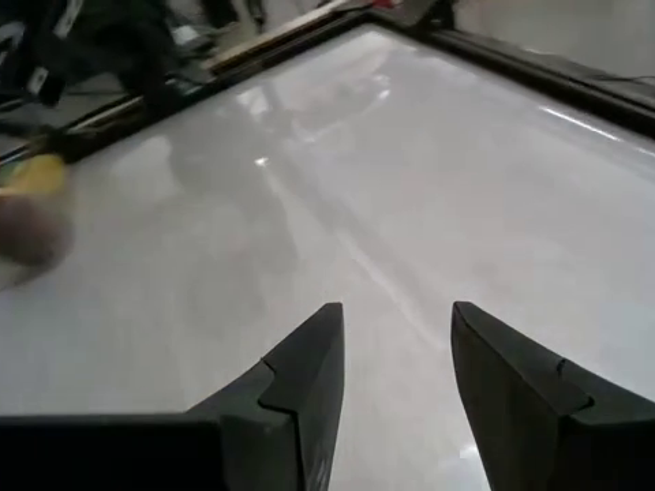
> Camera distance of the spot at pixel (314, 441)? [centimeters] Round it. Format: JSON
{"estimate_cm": 7}
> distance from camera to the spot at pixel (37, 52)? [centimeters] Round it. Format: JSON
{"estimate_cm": 41}
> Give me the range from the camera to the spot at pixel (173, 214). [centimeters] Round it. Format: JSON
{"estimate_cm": 52}
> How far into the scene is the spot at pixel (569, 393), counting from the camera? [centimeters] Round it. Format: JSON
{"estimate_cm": 6}
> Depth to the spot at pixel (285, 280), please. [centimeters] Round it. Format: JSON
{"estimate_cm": 39}
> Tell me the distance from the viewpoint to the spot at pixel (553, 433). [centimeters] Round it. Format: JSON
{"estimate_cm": 6}
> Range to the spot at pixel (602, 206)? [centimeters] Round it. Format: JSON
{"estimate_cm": 34}
